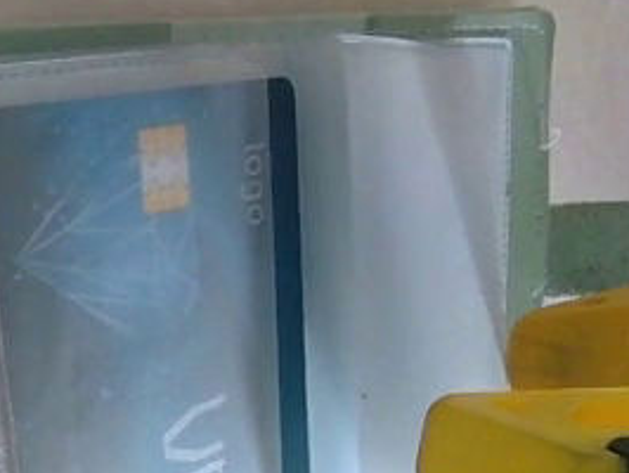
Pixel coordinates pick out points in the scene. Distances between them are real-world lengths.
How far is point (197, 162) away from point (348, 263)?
0.034 meters

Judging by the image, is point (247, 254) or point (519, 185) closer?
point (247, 254)

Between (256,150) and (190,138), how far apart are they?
1.3 centimetres

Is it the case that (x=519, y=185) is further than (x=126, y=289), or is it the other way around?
(x=519, y=185)

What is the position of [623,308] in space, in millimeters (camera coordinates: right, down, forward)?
(53, 13, 174)

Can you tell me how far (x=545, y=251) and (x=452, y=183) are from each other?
0.054m

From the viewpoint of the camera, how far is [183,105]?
12.1 centimetres

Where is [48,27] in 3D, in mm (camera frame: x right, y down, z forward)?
(-34, -27, 116)

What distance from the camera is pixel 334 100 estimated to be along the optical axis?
0.141 metres

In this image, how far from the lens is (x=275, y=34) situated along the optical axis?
14.0 centimetres

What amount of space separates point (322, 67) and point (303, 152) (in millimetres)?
13

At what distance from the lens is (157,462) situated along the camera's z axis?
123 millimetres

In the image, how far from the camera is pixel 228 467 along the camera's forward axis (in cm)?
13.4

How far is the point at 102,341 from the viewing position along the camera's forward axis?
4.48 inches

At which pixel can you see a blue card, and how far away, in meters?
(135, 337), 0.118 meters

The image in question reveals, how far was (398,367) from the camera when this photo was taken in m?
0.157

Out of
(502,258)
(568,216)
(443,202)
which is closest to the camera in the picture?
(443,202)

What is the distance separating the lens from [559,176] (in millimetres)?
231
